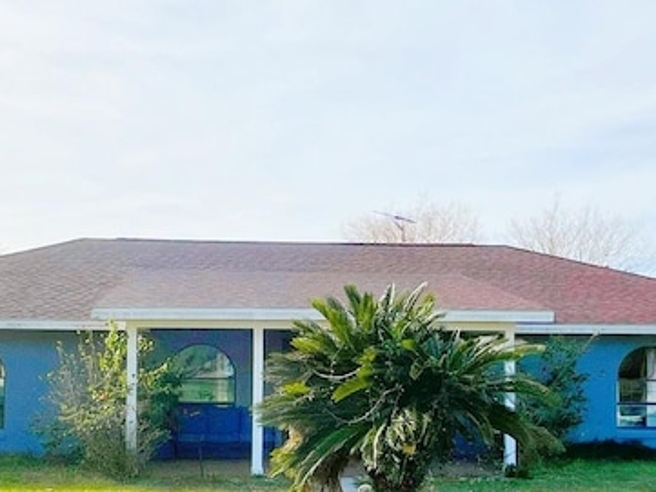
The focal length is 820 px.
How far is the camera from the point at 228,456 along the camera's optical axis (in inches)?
538

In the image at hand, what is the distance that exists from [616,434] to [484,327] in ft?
13.7

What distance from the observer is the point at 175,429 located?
1360 centimetres

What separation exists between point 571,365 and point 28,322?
866cm

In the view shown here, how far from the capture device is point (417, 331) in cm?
680

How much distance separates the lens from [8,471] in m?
11.1

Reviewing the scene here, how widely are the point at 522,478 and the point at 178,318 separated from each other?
5308mm

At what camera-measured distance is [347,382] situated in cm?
653

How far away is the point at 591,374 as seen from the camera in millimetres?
14566

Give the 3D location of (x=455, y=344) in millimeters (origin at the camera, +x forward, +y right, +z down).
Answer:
(6697, 1020, 796)

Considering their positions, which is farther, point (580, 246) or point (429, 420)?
point (580, 246)

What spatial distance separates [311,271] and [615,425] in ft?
20.2

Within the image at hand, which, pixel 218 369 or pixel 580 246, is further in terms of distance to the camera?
pixel 580 246

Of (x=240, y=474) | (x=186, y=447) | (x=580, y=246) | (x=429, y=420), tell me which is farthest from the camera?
(x=580, y=246)

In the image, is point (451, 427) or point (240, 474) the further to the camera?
point (240, 474)

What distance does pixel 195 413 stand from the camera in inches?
558

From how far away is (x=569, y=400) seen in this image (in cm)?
1346

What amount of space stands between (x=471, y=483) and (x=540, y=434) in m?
4.52

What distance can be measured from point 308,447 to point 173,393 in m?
6.36

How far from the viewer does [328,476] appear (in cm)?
679

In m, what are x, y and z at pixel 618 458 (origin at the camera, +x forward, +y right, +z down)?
(14.15, 4.87, 3.59)

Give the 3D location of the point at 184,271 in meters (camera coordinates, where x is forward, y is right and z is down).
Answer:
(14.79, -2.64, 0.47)

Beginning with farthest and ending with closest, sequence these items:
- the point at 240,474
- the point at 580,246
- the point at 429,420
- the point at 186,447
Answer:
the point at 580,246 → the point at 186,447 → the point at 240,474 → the point at 429,420
